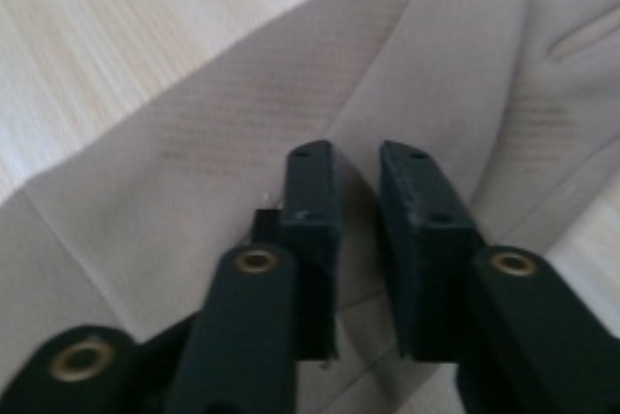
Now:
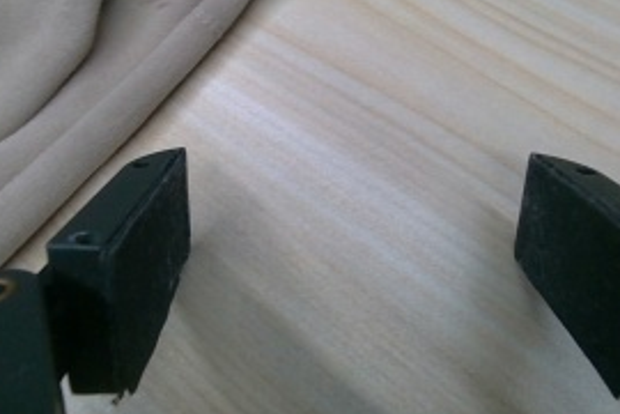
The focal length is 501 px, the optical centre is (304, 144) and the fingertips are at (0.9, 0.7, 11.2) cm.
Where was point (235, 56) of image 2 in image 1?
[584, 236]
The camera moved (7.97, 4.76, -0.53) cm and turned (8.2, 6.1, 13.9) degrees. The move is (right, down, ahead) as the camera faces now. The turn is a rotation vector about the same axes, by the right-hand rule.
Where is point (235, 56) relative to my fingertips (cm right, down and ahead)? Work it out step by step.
Match in image 1: (584, 236)
Lens distortion: small
With the camera's turn undone = (584, 236) rotated by (-8.2, -6.1, -13.9) degrees = (546, 242)
Shift in x = 546 - 235 = 311 px
Pixels from centre = 546 - 304 = 242 px
Depth = (focal length * move right - pixels from centre * move ahead) / shift = (501 * 7.97 - 242 * (-0.53)) / 311 = (3992.97 - (-128.26)) / 311 = 4121.23 / 311 = 13.3 cm
Right of the camera = (x - centre x) * depth / focal length = (235 - 304) * 13.3 / 501 = -1.8 cm
Down from the camera = (y - centre y) * depth / focal length = (56 - 144) * 13.3 / 501 = -2.3 cm
From the fingertips = (right, down, depth) - fingertips = (-1.8, -2.3, 13.3) - (0.9, 0.7, 11.2) = (-2.7, -3.0, 2.1) cm
Between the fingers? no
